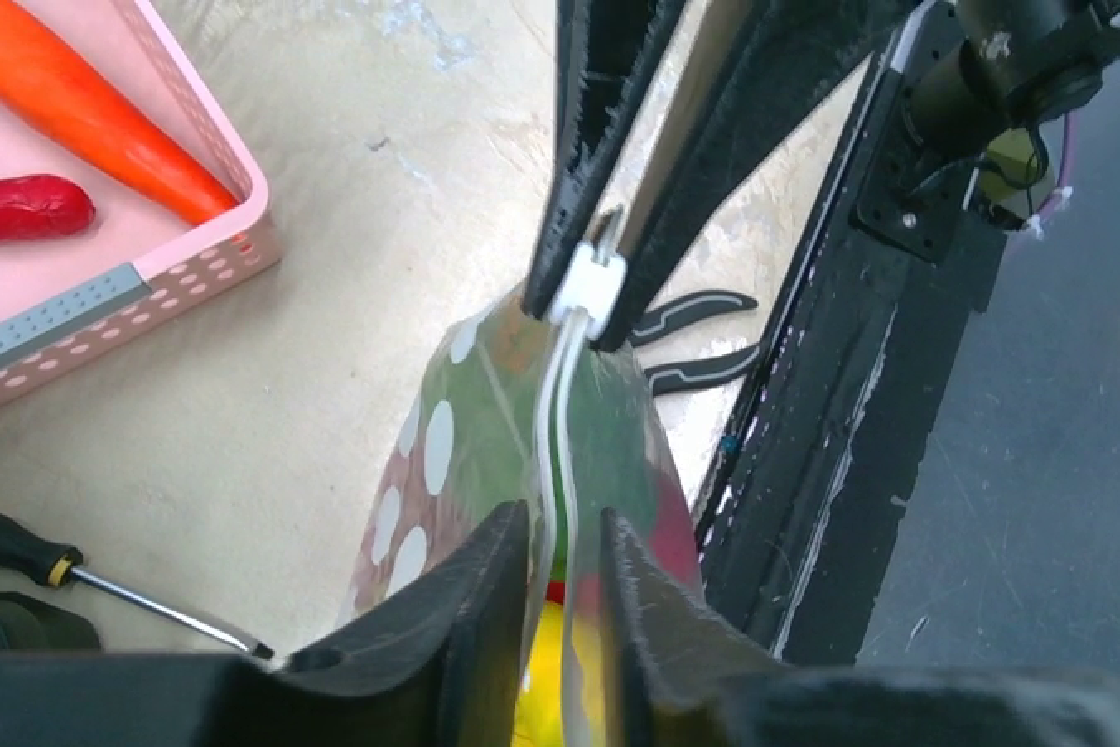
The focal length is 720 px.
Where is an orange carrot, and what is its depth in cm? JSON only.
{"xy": [70, 100], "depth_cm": 34.5}
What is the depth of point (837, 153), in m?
0.483
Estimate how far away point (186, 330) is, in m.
0.372
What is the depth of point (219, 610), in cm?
35.1
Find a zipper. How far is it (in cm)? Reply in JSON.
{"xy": [550, 416], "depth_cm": 12.9}
